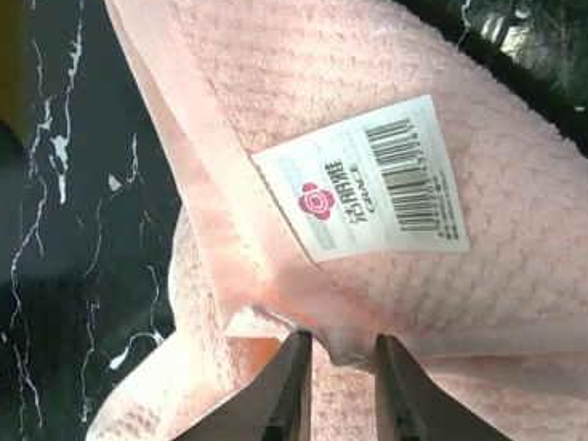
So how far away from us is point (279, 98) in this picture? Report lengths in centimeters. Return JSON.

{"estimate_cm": 13.9}

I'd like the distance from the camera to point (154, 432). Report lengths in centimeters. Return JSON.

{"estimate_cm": 23.6}

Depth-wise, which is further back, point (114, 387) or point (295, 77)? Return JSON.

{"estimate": "point (114, 387)"}

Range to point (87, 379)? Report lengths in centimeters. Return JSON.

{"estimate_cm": 27.0}

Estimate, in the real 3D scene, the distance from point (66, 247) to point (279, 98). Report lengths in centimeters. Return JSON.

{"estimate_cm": 15.0}

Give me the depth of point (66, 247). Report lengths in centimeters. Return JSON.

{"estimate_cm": 25.5}

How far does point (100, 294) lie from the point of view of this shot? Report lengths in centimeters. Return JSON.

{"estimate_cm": 24.8}

